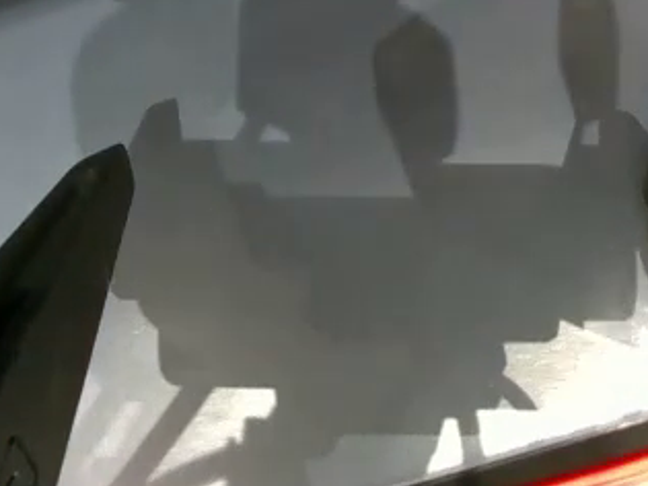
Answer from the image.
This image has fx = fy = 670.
<question>distance point 472,188 and point 433,390
In cm, please.</question>
<answer>roughly 4.8 centimeters</answer>
<question>distance point 531,81 and point 354,379
In cm, please.</question>
<answer>roughly 8.0 centimeters</answer>
<question>distance point 614,365 and point 585,311
In cm, please.</question>
<answer>roughly 1.5 centimeters</answer>
<question>Tell me how far into the scene point 301,456 sits, measured from the camera. In cm, please.</question>
<answer>roughly 16.8 centimeters</answer>
<question>How far is point 531,81 from where the picture was taken (cm)?</question>
<answer>roughly 15.3 centimeters</answer>
<question>Depth of point 354,379 from the viewer (cm)?</question>
<answer>roughly 16.3 centimeters</answer>
